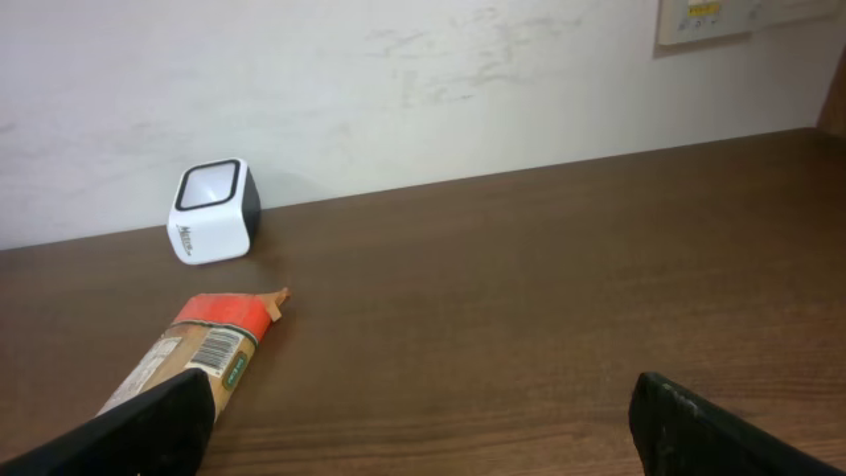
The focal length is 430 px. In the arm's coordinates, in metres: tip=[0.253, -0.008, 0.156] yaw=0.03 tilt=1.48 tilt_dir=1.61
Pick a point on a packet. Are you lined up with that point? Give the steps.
Packet: at (200, 357)
Where the gripper would land if lowered straight down: below the image
Offset right in the image ~ -0.190 m
Offset up in the image ~ 0.169 m
Image right, in the arm's axes = (cos(yaw), sin(yaw)) = (cos(0.03), sin(0.03)) = (1.000, 0.030)
Image up, in the arm's axes = (-sin(yaw), cos(yaw)) = (-0.030, 1.000)
Move = offset right * image right + offset up * image up = -0.190 * (1.000, 0.030) + 0.169 * (-0.030, 1.000) = (-0.195, 0.163) m
New position = tip + move = (0.253, -0.008) + (-0.195, 0.163) = (0.058, 0.155) m
Length of the move = sqrt((-0.195)**2 + 0.163**2) = 0.254 m
Lined up (within 0.02 m)? 0.254 >= 0.02, so no
